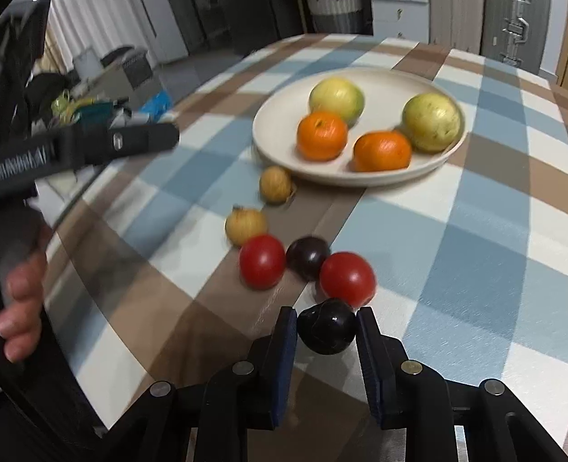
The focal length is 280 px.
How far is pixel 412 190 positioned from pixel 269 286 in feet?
0.41

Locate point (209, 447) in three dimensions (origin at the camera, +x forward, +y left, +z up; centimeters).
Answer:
(4.8, 1.9, -4.9)

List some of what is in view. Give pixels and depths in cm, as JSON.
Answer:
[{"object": "red tomato", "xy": [348, 277], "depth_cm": 13.3}, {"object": "dark plum", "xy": [328, 327], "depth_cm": 11.0}]

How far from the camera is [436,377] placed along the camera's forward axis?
6.4 centimetres

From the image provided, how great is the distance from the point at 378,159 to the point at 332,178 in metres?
0.03

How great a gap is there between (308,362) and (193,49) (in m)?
3.84

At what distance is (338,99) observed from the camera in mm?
217

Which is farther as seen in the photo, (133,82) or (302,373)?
(133,82)

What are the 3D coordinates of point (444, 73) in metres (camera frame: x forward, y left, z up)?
(0.309, -0.224, 0.239)

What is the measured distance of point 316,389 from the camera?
12.9cm

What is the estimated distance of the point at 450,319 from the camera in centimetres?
13.0

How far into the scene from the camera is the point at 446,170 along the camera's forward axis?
0.644 feet

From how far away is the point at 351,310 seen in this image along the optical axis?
116 mm

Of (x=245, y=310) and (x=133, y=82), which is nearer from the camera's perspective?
(x=245, y=310)

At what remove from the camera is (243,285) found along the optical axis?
0.18 meters

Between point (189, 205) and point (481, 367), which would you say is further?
point (189, 205)

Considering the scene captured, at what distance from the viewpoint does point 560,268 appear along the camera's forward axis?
0.12 m

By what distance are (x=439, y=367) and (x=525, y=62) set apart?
179.6 centimetres
